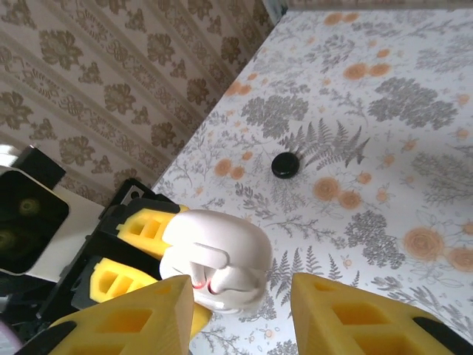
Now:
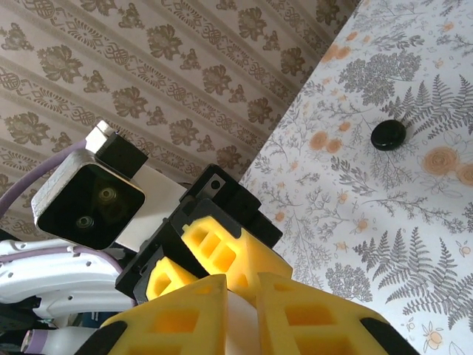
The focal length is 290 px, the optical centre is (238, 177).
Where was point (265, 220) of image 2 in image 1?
hidden
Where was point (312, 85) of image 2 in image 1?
[216, 115]
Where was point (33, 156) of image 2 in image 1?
out of view
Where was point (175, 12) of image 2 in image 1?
[77, 20]
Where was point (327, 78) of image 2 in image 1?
[231, 110]
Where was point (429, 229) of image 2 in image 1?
[320, 247]
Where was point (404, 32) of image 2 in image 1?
[295, 80]
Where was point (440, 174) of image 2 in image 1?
[327, 199]
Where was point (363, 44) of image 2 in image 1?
[262, 85]
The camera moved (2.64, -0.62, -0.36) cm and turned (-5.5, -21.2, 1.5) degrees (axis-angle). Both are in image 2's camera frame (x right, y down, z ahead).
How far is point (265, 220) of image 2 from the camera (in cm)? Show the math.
Same point in image 1: hidden, so can't triangulate
Depth by eye ≈ 19.5 cm
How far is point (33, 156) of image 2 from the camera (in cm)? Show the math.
Same point in image 1: out of view, so can't triangulate
Depth by eye ≈ 57.6 cm
